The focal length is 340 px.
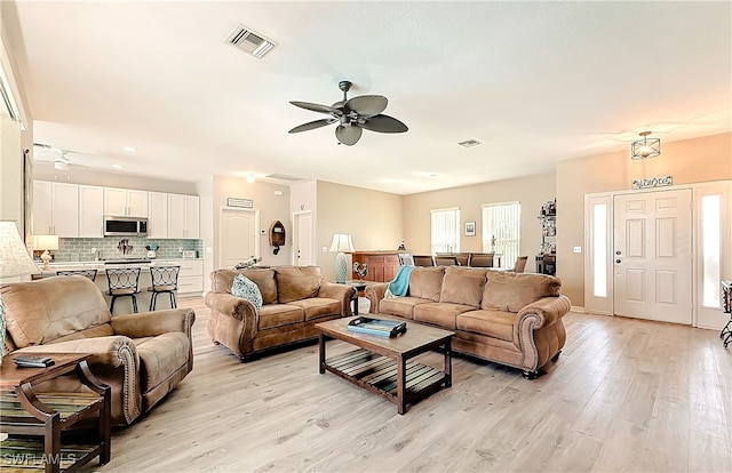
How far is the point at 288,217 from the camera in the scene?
8.75 meters

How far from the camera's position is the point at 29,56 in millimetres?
2760

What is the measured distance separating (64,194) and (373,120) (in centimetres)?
662

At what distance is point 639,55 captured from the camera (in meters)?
2.75

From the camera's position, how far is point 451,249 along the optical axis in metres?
9.14

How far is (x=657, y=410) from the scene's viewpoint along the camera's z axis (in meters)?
2.48

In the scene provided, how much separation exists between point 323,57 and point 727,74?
369 cm

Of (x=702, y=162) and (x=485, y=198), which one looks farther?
(x=485, y=198)

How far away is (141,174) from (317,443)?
7520 millimetres

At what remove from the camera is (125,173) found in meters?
7.26

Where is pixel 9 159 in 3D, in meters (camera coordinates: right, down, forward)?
(-2.98, -0.65, 2.81)

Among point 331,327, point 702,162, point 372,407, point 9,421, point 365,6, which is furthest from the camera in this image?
point 702,162

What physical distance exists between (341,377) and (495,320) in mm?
1612

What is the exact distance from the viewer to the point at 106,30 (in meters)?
2.42

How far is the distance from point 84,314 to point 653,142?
6621mm

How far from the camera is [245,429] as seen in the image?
2266 mm

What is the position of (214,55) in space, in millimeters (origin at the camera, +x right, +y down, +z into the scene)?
(-1234, -1476, 2734)

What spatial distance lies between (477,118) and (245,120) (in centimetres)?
286

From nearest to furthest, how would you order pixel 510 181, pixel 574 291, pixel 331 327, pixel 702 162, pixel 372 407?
pixel 372 407
pixel 331 327
pixel 702 162
pixel 574 291
pixel 510 181

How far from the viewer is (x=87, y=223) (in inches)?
262

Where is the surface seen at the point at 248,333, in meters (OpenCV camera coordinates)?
(-1.22, 1.01, 3.50)

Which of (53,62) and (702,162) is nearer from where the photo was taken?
(53,62)
